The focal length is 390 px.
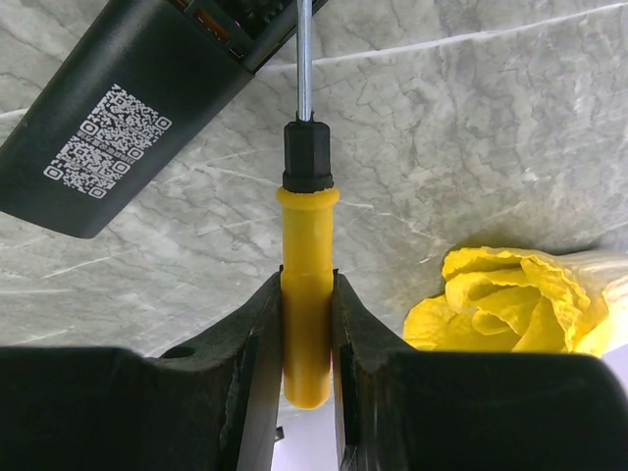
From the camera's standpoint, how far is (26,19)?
101 millimetres

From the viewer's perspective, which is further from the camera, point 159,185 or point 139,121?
point 159,185

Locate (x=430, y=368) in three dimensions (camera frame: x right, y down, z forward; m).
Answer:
(0.010, 0.012, 0.034)

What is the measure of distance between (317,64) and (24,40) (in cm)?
8.5

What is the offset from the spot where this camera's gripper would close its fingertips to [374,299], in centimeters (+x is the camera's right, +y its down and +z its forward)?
(4.5, 3.1, 14.1)

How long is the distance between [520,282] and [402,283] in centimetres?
7.8

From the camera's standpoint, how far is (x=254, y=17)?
104 mm

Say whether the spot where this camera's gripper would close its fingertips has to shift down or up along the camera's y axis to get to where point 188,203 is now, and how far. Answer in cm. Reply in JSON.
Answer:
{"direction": "up", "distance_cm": 3.1}

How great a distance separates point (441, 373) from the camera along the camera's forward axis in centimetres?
3.3

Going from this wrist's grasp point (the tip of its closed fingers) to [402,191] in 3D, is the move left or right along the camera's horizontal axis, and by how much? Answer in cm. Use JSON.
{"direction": "right", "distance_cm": 4.8}

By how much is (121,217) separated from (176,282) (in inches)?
2.18

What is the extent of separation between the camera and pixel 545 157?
214mm

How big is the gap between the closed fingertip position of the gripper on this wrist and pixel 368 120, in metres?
0.070

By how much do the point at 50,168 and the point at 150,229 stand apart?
57 millimetres

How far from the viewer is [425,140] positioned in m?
0.177

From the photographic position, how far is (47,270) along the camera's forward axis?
6.75 inches

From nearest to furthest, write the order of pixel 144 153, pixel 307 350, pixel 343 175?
pixel 307 350
pixel 144 153
pixel 343 175

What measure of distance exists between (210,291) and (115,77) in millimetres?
140

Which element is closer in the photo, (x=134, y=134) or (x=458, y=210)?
(x=134, y=134)

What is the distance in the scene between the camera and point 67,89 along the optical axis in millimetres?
104

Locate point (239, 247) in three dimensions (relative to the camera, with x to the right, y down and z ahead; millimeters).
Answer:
(-42, 7, 199)

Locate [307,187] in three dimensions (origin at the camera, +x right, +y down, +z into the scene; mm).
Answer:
(-4, -13, 107)

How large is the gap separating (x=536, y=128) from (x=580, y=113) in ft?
0.080

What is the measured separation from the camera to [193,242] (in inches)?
7.32

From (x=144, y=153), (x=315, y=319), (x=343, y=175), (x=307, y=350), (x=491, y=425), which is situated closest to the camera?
(x=491, y=425)

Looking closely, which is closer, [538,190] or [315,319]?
[315,319]

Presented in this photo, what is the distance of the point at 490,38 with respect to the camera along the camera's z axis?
14.5 centimetres
